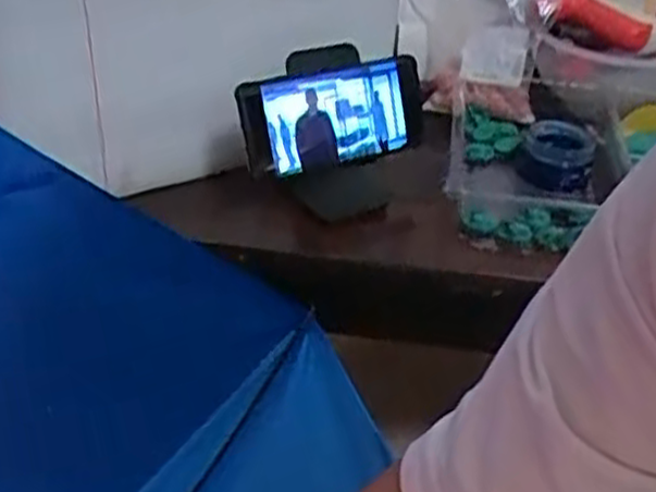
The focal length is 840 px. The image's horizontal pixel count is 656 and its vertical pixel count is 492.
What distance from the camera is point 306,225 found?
0.643m

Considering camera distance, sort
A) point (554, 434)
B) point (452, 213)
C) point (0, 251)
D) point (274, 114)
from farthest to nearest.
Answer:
point (452, 213) > point (274, 114) > point (0, 251) > point (554, 434)

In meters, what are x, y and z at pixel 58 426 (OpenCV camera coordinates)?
(-0.127, 0.085, 0.399)

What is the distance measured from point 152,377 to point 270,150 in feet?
0.814

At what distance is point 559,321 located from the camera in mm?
300

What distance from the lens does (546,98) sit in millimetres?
778

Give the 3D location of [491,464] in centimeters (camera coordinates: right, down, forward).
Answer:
(6.0, 8.0, 30.9)

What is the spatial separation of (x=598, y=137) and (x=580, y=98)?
40 mm

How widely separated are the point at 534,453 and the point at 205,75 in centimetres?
52.1

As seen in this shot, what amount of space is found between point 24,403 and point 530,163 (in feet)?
1.580

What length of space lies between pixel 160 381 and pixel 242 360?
4.4cm

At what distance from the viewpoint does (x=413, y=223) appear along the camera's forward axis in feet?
2.282

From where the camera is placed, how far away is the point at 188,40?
0.671 metres

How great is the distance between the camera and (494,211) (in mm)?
676

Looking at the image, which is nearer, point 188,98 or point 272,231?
point 272,231

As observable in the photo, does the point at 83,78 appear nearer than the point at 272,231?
No

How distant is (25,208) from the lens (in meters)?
0.414

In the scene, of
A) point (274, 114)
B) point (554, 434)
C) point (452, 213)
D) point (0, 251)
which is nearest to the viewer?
point (554, 434)

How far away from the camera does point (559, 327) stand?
299 millimetres

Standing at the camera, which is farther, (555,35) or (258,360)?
(555,35)

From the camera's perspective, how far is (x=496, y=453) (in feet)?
1.010

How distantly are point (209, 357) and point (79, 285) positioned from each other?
0.075 m

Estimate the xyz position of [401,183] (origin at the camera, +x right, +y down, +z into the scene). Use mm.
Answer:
(60, -51, 682)
